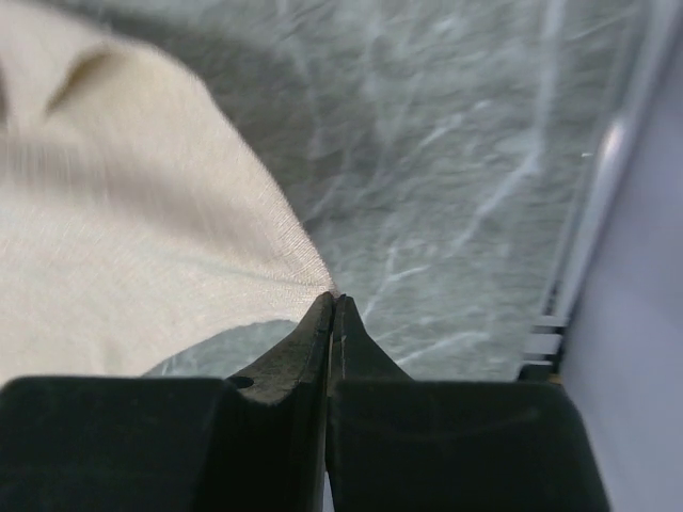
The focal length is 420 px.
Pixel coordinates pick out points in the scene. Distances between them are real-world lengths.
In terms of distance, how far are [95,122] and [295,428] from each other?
25.4cm

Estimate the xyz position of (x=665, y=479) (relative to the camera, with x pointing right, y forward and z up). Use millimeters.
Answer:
(193, 255, -138)

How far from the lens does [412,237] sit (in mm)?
268

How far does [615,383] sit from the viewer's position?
0.296 meters

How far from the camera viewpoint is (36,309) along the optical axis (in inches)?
12.27

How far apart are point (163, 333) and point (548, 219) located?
28.2cm

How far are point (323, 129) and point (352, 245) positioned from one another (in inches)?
3.03

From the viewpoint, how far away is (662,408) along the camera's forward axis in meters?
0.258

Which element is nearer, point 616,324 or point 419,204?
point 419,204

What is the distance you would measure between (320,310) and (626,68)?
206 mm

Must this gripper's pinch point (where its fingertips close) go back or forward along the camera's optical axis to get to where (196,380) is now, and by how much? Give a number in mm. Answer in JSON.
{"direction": "back", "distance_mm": 115}

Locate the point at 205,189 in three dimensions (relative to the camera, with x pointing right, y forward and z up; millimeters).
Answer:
(-88, 257, 40)

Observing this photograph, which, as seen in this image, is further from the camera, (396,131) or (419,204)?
(419,204)

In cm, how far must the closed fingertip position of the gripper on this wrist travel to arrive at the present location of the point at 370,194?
12.0

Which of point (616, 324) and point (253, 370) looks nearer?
point (253, 370)

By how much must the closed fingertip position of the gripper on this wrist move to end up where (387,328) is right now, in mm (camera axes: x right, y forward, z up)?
(34, 160, -36)

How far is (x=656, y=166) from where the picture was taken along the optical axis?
0.778 feet

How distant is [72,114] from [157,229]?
0.263 feet

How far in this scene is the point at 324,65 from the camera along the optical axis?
217mm

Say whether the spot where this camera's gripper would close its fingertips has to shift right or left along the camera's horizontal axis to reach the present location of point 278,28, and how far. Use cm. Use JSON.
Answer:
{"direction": "left", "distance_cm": 3.1}

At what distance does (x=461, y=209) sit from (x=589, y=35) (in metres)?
0.108

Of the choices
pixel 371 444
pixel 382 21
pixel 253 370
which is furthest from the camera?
pixel 382 21

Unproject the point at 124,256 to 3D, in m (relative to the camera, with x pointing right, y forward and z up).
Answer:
(-0.154, 0.285, -0.002)

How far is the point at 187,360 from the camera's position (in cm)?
33.6

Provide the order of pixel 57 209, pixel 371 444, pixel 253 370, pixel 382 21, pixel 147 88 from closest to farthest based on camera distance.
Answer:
pixel 371 444 < pixel 253 370 < pixel 382 21 < pixel 147 88 < pixel 57 209

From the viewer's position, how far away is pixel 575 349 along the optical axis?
1.076ft

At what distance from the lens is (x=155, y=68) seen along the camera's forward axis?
221mm
